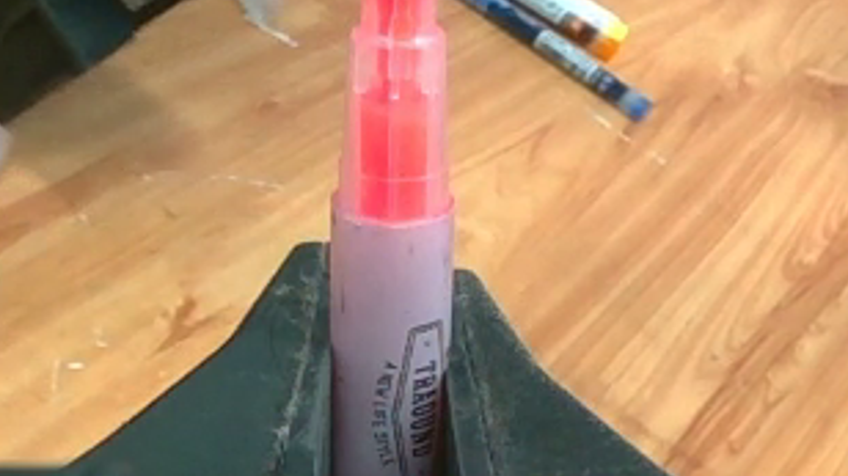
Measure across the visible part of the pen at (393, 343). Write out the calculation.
Real size ≈ 1.0 cm
Edge pixels: (331, 343), (447, 343)
Size in the image = 447 - 331 = 116 px
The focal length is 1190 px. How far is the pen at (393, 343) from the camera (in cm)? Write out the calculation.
Depth = focal length * real size / size in the image = 1190 * 1.0 / 116 = 10.3 cm
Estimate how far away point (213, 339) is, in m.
0.369
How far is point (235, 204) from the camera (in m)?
0.413
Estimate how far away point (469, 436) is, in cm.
8.9
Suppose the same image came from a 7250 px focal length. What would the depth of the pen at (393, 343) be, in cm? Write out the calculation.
Depth = focal length * real size / size in the image = 7250 * 1.0 / 116 = 62.5 cm
